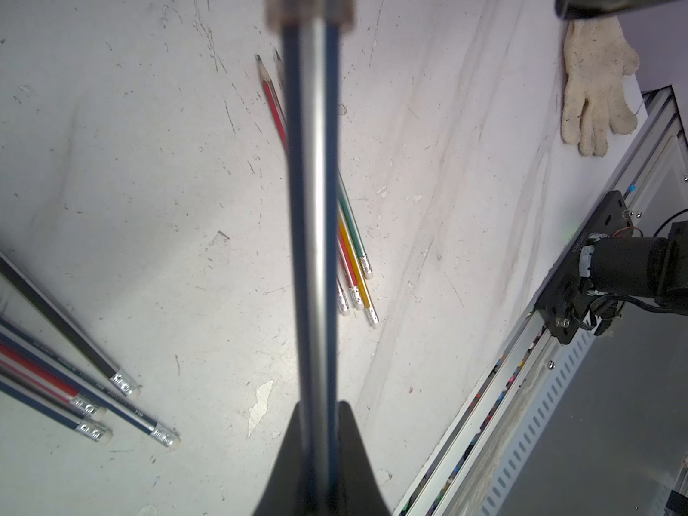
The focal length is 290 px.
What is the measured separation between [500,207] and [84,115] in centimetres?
34.9

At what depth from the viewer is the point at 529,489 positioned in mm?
356

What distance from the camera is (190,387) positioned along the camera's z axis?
7.32 inches

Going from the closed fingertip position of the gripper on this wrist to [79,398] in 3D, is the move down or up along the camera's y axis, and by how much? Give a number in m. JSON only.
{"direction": "down", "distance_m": 0.026}

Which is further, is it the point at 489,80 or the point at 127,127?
the point at 489,80

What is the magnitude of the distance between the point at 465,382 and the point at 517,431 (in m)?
0.107

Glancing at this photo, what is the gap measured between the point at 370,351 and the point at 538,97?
0.320m

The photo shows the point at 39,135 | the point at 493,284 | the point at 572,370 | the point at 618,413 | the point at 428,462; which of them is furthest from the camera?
the point at 618,413

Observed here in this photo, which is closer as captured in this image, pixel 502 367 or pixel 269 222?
pixel 269 222

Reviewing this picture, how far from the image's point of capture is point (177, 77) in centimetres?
17.4

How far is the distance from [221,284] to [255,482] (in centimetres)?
13.9

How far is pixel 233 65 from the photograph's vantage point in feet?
0.617

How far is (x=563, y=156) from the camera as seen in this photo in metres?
0.360

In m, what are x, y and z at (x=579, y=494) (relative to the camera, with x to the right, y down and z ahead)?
(0.308, 0.290, 0.404)

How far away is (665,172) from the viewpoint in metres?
0.472

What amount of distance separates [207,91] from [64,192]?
0.100m

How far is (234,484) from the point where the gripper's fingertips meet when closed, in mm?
163

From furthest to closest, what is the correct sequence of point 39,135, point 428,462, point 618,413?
point 618,413 > point 428,462 > point 39,135

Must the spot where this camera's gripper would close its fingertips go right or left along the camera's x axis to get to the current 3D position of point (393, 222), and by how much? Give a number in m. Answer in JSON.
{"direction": "right", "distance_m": 0.048}

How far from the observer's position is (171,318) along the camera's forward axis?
7.02 inches

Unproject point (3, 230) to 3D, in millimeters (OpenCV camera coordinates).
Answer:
(-179, -13, 140)

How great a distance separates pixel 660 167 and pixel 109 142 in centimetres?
68.4

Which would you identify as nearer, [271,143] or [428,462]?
[271,143]

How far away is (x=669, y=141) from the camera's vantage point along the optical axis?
18.79 inches

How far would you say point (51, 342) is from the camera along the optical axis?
5.99 inches

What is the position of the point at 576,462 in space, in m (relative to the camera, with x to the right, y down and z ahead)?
(0.300, 0.249, 0.399)

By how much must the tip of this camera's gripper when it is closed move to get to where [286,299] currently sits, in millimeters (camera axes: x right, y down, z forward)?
(-37, -21, 117)
